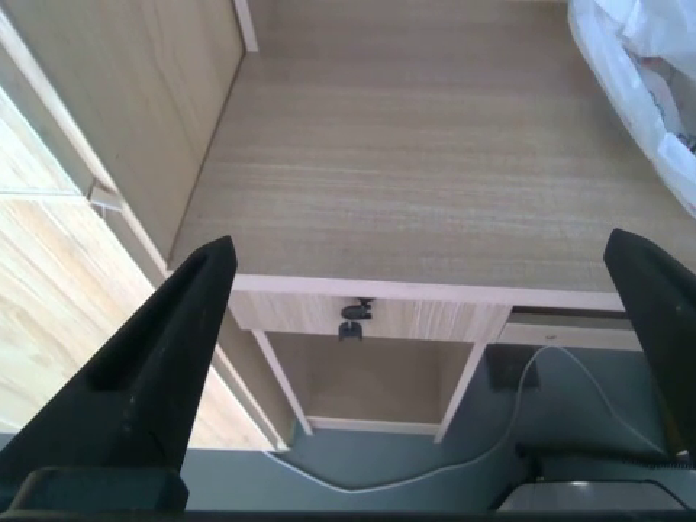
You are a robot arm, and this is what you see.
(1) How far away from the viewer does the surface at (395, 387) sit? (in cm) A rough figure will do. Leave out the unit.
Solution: 94
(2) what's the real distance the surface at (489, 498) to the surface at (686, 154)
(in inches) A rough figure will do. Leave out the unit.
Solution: 31
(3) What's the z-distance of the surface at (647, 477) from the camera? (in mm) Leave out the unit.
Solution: 913
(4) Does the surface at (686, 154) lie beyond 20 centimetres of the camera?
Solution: Yes.
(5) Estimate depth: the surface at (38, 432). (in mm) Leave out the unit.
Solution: 75
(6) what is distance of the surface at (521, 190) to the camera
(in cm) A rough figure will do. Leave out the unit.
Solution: 45
